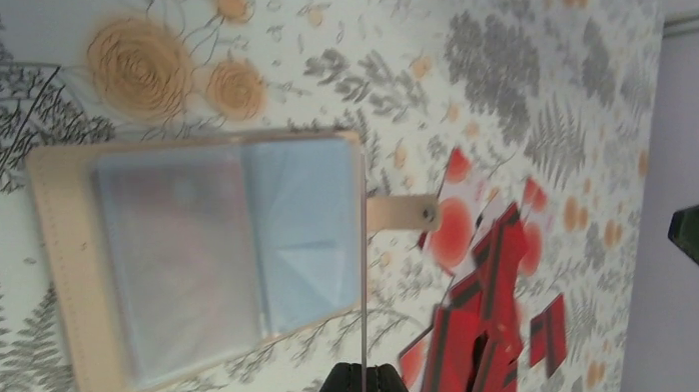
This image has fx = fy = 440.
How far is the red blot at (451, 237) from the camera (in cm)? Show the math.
True size ≈ 5.5 cm
Opposite edges: (445, 268), (460, 199)
Size in pixels = √((460 - 445)² + (268 - 199)²) = 71 px
Distance from the camera = focal length · true size / size in pixels = 440 · 5.5 / 71 = 34.1 cm
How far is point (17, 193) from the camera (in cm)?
14.9
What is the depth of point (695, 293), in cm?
69.2
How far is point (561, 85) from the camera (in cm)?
44.8
